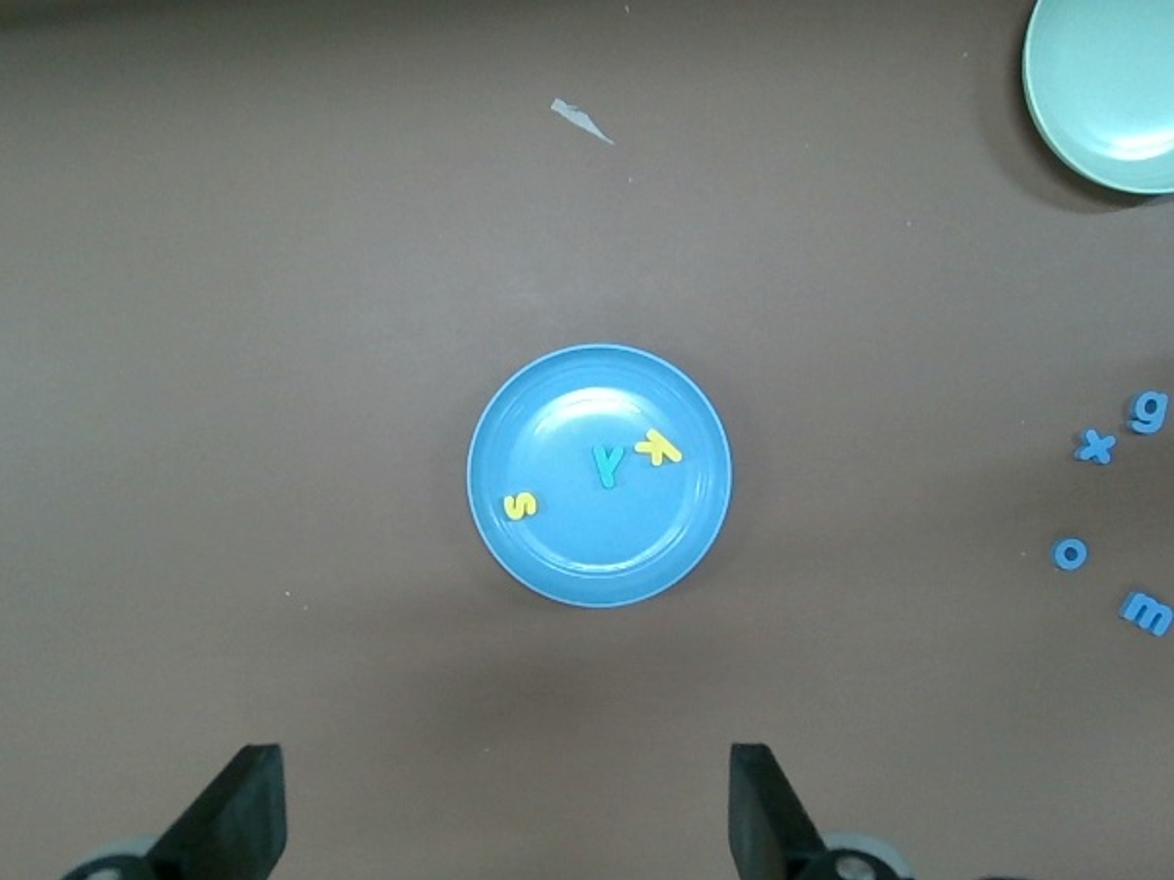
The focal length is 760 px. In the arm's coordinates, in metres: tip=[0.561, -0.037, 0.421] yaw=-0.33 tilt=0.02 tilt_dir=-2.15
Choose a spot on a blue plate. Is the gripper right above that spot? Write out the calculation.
Blue plate: at (600, 466)
Where the gripper would land: (547, 497)
Error right in the image ~ 0.041 m
Error up in the image ~ 0.023 m
Image right, in the arm's axes = (cos(yaw), sin(yaw)) = (cos(-0.33), sin(-0.33)) = (0.946, -0.324)
Image up, in the arm's axes = (-sin(yaw), cos(yaw)) = (0.324, 0.946)
Move = error right * image right + error up * image up = 0.041 * (0.946, -0.324) + 0.023 * (0.324, 0.946) = (0.046, 0.008) m
Target = tip + move = (0.561, -0.037) + (0.046, 0.008) = (0.607, -0.029) m
Length of the move = sqrt(0.046**2 + 0.008**2) = 0.047 m
Lined up (within 0.02 m)? 0.047 >= 0.02, so no
